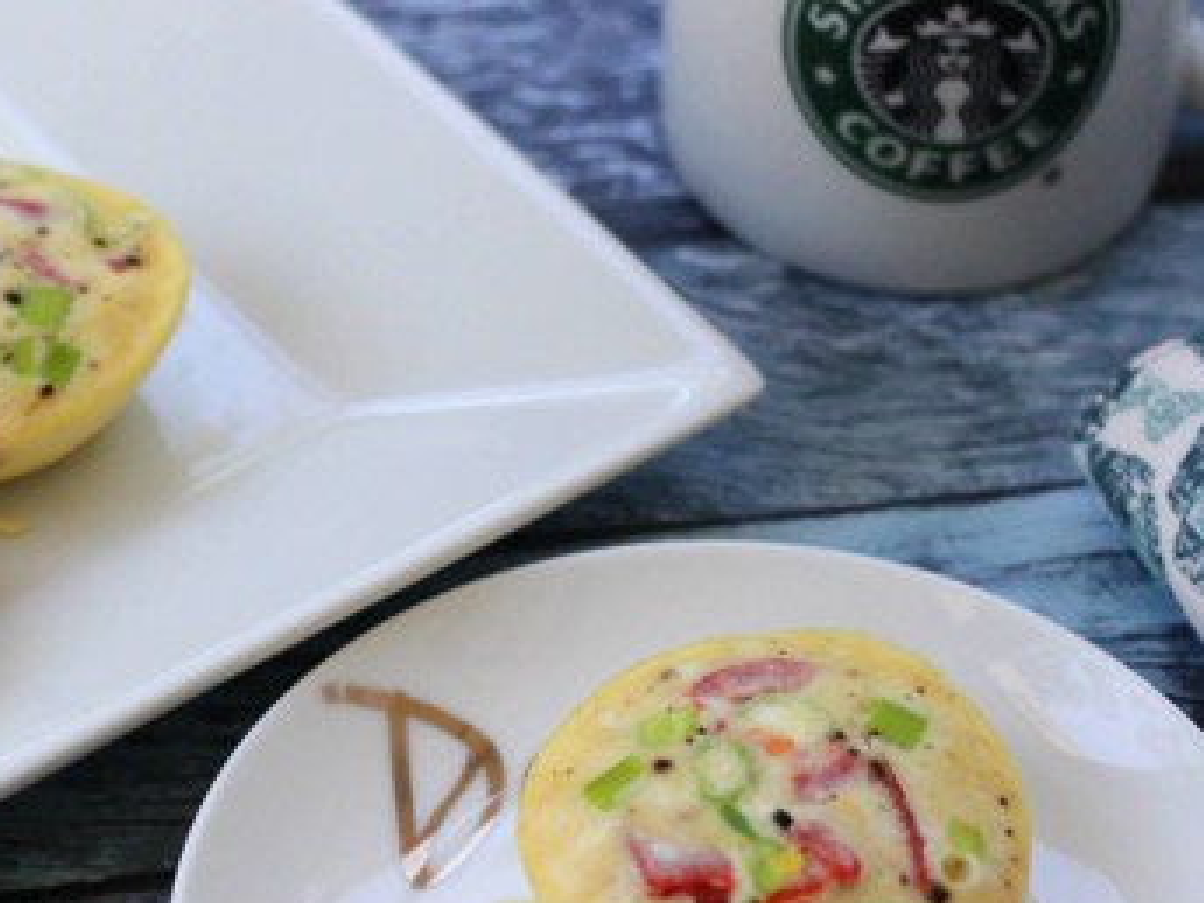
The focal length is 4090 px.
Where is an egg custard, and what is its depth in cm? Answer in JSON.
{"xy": [792, 827], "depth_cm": 56.4}
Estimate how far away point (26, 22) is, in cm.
75.1
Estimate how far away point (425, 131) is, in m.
0.699
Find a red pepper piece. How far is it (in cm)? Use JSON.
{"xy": [904, 820], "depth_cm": 56.6}
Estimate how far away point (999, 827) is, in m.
0.569
